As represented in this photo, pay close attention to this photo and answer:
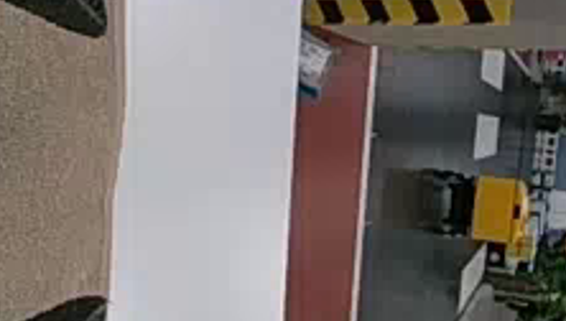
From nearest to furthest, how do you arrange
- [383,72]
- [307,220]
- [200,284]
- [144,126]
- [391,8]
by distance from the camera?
[144,126] < [200,284] < [391,8] < [307,220] < [383,72]

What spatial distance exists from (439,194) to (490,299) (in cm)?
429.1

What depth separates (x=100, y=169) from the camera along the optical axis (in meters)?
0.300

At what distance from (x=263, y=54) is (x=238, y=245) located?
0.162 metres

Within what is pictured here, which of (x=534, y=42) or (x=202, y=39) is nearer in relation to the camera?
(x=202, y=39)

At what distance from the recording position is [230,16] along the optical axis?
42.0cm

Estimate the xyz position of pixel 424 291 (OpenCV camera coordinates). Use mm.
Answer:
(1237, 1147, 4731)

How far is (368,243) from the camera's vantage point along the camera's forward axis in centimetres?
332.7

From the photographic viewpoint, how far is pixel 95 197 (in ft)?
0.979

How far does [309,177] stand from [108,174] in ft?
7.233

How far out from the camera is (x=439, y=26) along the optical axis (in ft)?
6.748

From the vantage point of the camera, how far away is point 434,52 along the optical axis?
4.295 m

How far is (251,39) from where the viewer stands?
44.6 cm

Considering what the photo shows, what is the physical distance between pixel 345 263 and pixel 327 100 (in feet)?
3.111

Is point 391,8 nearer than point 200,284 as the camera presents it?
No

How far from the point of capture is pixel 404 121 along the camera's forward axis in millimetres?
3727

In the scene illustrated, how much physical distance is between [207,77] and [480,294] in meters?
7.938

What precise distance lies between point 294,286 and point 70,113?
2.287 metres

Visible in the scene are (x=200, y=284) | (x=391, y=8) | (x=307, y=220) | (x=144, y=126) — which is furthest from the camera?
(x=307, y=220)

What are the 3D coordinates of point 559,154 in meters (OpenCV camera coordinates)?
(6.890, -0.159, 13.269)

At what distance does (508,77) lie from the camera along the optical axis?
855.7cm

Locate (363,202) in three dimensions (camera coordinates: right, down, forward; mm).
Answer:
(465, 242, 3151)

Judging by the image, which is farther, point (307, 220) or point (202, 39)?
point (307, 220)
